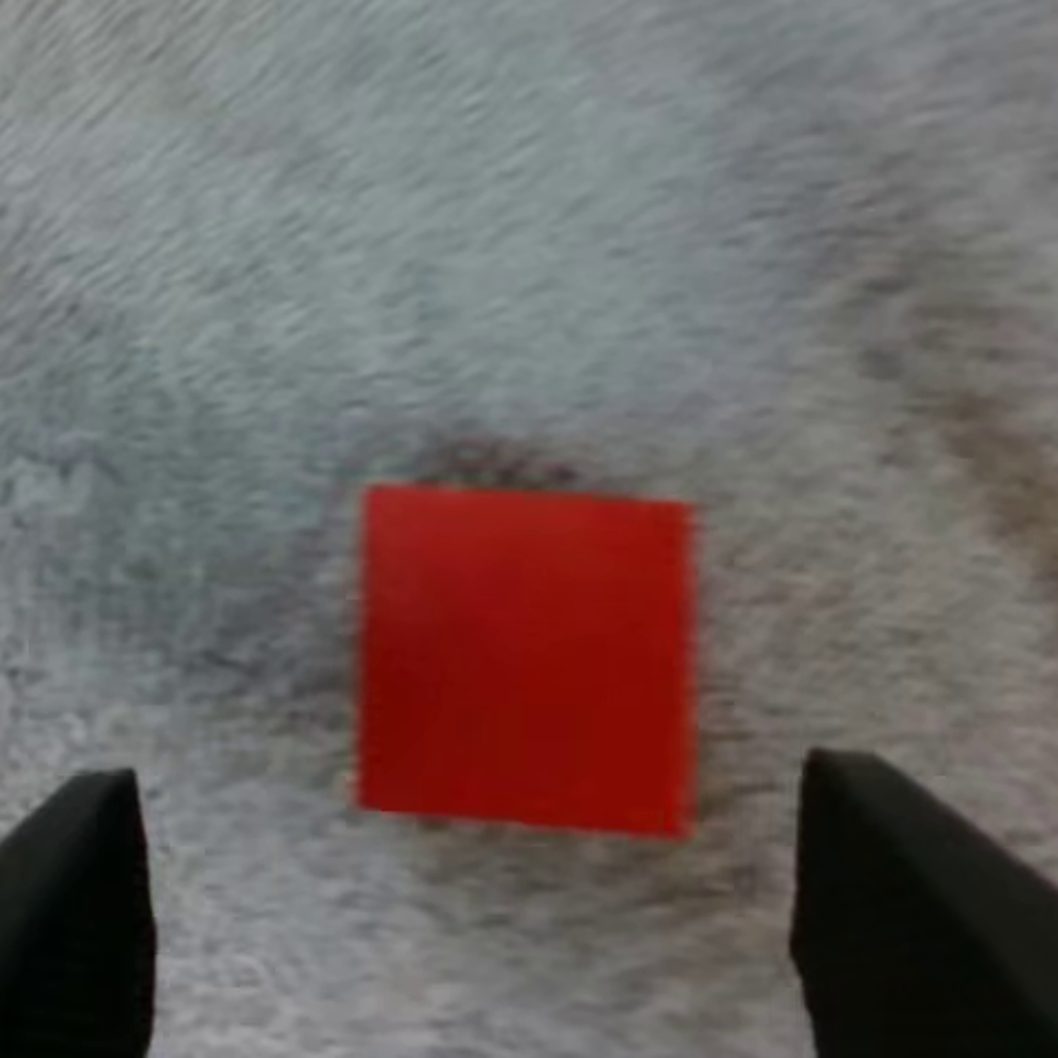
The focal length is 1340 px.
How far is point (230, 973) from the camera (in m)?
0.207
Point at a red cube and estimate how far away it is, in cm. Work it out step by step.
Position in the image: (525, 627)
Edges: (365, 652), (691, 668)
Size in pixels = sqrt((691 - 365)**2 + (668 - 652)**2) = 326 px
True size ~ 3.9 cm
Depth = focal length * true size / size in pixels = 1340 * 3.9 / 326 = 16.0 cm
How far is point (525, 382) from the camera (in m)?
0.199
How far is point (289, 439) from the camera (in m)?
0.203
